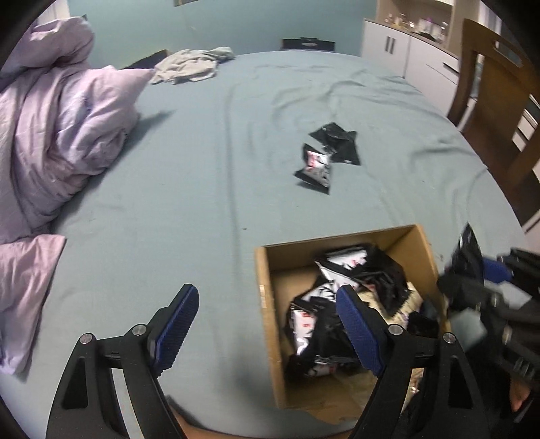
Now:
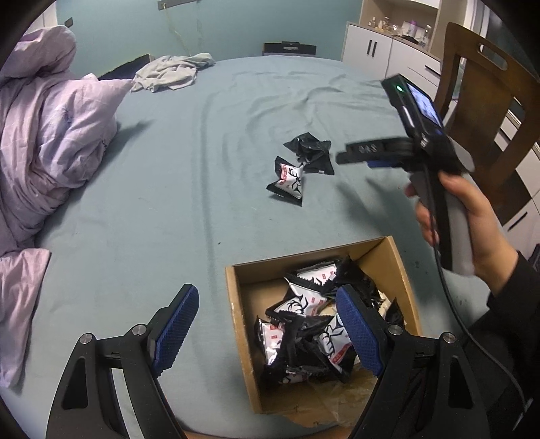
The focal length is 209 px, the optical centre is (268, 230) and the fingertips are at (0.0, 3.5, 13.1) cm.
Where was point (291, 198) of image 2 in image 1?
[318, 186]
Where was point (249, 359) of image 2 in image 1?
[278, 348]
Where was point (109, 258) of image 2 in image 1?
[126, 244]
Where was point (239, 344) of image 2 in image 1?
[266, 331]
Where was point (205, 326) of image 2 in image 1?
[226, 314]
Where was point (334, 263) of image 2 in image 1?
[364, 249]
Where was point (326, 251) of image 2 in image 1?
[356, 236]
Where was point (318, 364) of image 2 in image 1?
[350, 355]
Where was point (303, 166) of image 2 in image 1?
[330, 155]
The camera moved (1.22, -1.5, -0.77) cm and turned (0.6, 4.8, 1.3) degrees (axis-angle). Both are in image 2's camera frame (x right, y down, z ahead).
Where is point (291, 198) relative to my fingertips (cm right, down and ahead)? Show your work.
Same point in image 1: (318, 186)
Lens distortion: too large to triangulate
Depth by eye ≈ 30.4 cm
Right of the camera = (x - centre x) · depth / focal length = (291 - 268) · 30.4 / 209 = 3.3 cm
Down from the camera = (y - centre y) · depth / focal length = (198 - 230) · 30.4 / 209 = -4.7 cm
From the fingertips = (right, down, depth) - fingertips = (3.3, -4.7, 30.4) - (0.0, 3.5, 13.1) = (3.3, -8.2, 17.3) cm
Is that point where the fingertips would close? no
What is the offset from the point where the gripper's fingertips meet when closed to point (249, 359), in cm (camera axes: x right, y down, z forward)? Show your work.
Same point in image 1: (278, 348)
Lens distortion: too large to triangulate
Depth by eye ≈ 13.8 cm
Right of the camera ≈ -1.4 cm
Down from the camera ≈ 10.0 cm
From the fingertips = (right, down, depth) - fingertips = (-1.4, 10.0, 13.8) - (0.0, 3.5, 13.1) = (-1.4, 6.5, 0.7) cm
Is that point where the fingertips would close? no
